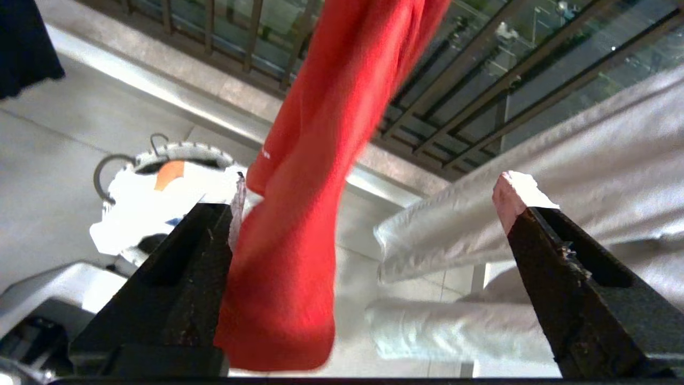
- What's the distance from my viewpoint to pixel (117, 29), in meters? Round it. Format: JSON
- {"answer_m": 1.1}
- Let me know the depth of pixel (205, 122). Answer in meters. Round it. Format: JSON
- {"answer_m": 1.4}
- For my depth test, please say which of pixel (469, 253) and pixel (183, 107) is the farther object. Format: JSON
- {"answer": "pixel (183, 107)"}
- How much is the distance from pixel (117, 29) to pixel (183, 107), in meters? Round it. Format: JSON
- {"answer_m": 0.3}
- Pixel (187, 166) — depth, in meters? Round it. Format: JSON
- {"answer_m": 1.0}
- How far off is pixel (354, 292) from whoever took this picture, in meters? Round it. Format: JSON
- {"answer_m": 1.3}
